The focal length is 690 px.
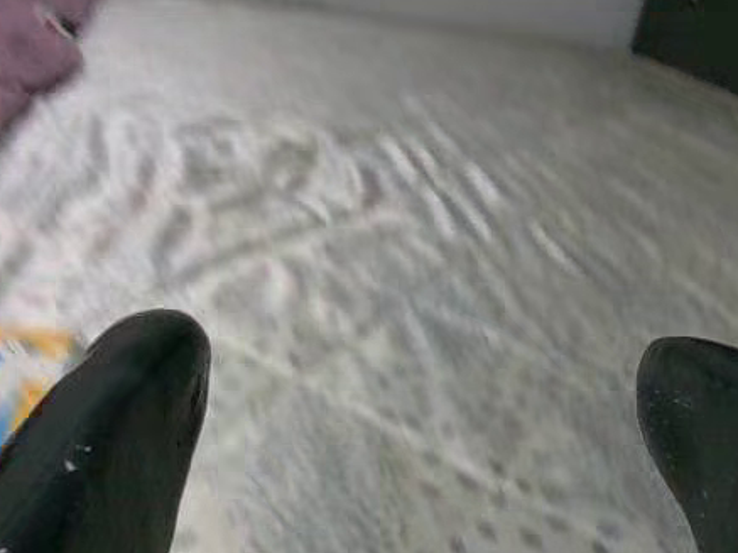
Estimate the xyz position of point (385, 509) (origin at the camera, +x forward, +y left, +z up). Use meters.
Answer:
(0.253, -0.006, -0.087)

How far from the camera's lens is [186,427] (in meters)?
0.094

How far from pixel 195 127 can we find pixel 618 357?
419 millimetres

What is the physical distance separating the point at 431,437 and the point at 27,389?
0.163 meters

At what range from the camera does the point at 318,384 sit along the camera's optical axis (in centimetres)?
31.5

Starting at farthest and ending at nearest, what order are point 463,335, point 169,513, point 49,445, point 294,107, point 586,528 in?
1. point 294,107
2. point 463,335
3. point 586,528
4. point 169,513
5. point 49,445

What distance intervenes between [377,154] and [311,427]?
38.3 cm

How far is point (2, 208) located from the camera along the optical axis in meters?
0.429

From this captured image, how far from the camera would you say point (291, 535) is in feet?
0.778

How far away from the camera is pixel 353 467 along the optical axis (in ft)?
0.887

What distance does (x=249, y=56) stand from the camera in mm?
905

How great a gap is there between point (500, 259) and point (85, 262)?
0.856 feet

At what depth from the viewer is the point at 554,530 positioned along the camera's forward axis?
25.5cm

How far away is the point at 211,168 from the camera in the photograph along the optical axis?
545mm

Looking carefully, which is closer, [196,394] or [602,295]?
[196,394]

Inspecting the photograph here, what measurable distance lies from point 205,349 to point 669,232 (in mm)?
542

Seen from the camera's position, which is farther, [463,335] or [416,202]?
[416,202]

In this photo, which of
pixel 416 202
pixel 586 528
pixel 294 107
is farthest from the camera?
pixel 294 107

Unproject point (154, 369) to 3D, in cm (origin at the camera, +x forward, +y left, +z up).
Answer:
(8.2, 2.5, -1.1)

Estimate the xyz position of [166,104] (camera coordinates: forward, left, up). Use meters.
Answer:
(0.672, 0.194, 0.165)

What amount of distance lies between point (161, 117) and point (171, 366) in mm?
591

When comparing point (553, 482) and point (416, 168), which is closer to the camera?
point (553, 482)

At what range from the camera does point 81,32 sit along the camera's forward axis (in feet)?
2.834
